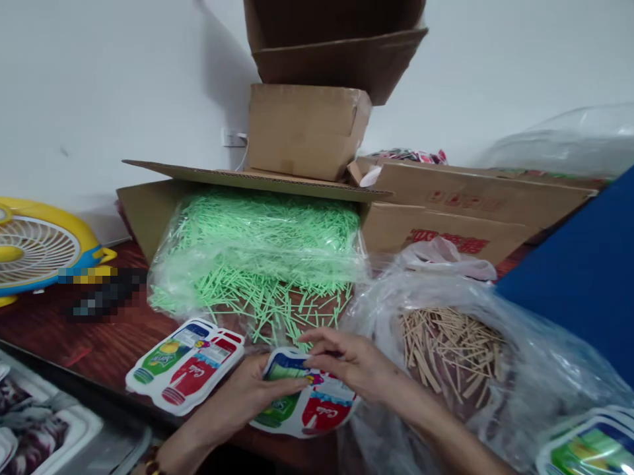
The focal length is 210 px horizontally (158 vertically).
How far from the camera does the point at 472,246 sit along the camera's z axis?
70.4 centimetres

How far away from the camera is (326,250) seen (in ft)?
1.851

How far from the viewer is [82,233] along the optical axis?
42.0cm

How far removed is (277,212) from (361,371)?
491 millimetres

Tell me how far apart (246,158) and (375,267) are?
2.863 feet

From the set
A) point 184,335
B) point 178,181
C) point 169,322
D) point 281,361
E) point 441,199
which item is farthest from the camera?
point 441,199

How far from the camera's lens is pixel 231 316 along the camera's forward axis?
17.00 inches

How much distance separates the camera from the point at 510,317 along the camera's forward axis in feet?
1.504

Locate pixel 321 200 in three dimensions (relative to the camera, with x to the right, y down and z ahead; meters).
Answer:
(0.014, -0.153, 0.647)

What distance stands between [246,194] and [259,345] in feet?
1.745

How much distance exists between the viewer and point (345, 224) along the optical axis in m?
0.608

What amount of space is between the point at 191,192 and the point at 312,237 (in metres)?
0.375

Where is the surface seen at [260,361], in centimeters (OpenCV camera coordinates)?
(-7.0, 20.3, 24.8)

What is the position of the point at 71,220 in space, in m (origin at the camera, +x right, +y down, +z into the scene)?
(-0.525, -0.049, 0.404)

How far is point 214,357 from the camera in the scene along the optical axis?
337 mm

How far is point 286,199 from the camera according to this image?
0.649 meters

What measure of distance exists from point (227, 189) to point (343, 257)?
44.7cm

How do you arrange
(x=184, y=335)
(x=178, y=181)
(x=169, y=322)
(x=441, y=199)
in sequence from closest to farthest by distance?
(x=184, y=335) < (x=169, y=322) < (x=178, y=181) < (x=441, y=199)

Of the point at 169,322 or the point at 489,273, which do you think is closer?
the point at 169,322

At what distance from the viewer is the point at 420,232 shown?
0.694 meters

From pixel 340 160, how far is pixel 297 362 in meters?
0.843

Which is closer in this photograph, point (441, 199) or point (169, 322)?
point (169, 322)
